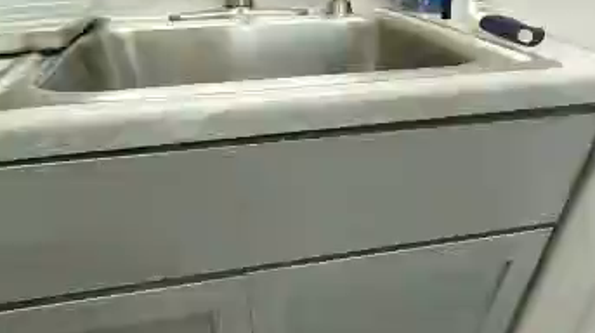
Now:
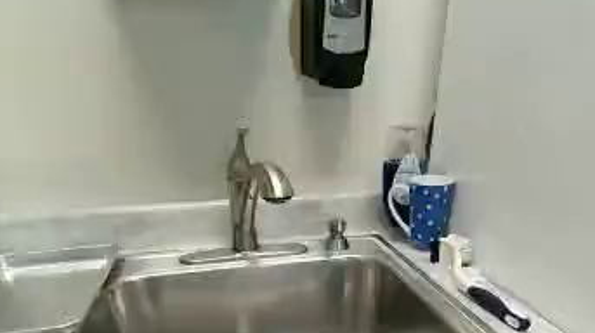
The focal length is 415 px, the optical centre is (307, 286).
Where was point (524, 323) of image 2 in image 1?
[537, 34]
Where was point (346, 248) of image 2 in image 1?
[348, 13]
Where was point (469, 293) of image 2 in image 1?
[480, 27]
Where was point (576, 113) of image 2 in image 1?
out of view
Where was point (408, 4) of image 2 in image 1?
out of view
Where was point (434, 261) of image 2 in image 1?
[445, 18]
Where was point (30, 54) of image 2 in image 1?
out of view
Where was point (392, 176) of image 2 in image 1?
out of view
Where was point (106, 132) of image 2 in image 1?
out of view
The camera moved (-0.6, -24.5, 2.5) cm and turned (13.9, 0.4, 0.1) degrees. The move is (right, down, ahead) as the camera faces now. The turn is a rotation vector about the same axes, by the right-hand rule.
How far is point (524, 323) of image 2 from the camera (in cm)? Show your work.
In image 1: (537, 34)
Lens distortion: small
Without the rotation = (537, 34) rotated by (-13.9, -0.4, -0.1) degrees = (509, 156)
Shift in y = 156 - 323 = -167 px
Pixels from centre = 156 - 286 = -130 px
Depth = (focal length * move down - pixels from centre * move ahead) / shift = (415 * (-24.5) - (-130) * 2.5) / (-167) = (-10167.5 - (-325)) / (-167) = -9842.5 / (-167) = 58.9 cm
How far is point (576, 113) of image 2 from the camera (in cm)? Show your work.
In image 1: out of view, so can't triangulate
Depth by eye ~ 53.3 cm
